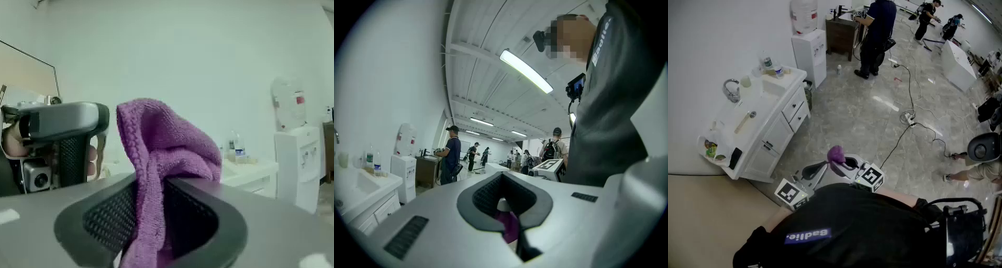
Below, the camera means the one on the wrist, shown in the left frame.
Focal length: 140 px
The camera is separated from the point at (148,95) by one hundred fourteen centimetres.
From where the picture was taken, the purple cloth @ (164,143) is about eleven centimetres away.
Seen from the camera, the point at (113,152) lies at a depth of one hundred seventeen centimetres.
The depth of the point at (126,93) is one hundred fourteen centimetres.
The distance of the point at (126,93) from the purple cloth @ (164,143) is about one hundred fourteen centimetres.
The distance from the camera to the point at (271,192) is one hundred twenty-six centimetres.
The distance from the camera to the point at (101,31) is one hundred seven centimetres.
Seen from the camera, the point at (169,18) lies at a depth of one hundred eight centimetres.
